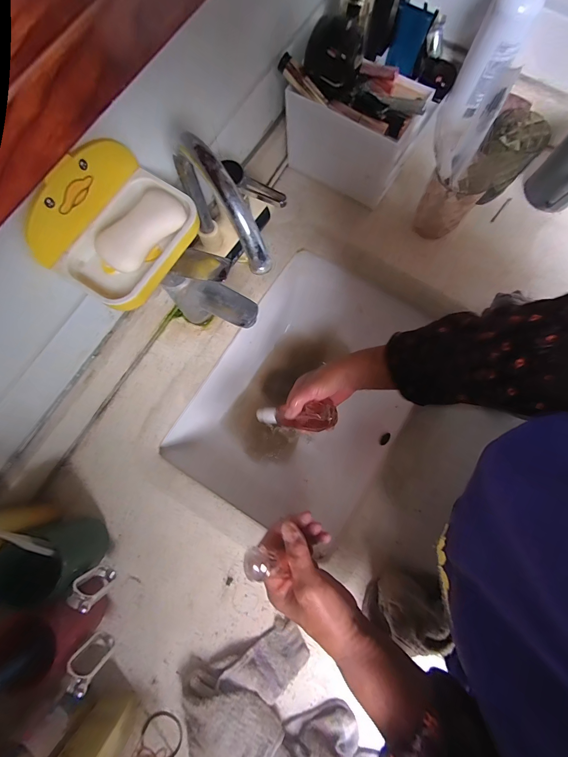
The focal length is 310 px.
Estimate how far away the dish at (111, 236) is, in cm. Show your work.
Edge pixels: (43, 179), (167, 274)
Physical size ≈ 14.6 cm
Apparent size = √((167 − 43)² + (274 − 179)²) = 156 px
Depth = focal length × physical size / apparent size = 310 × 14.6 / 156 = 29.0 cm
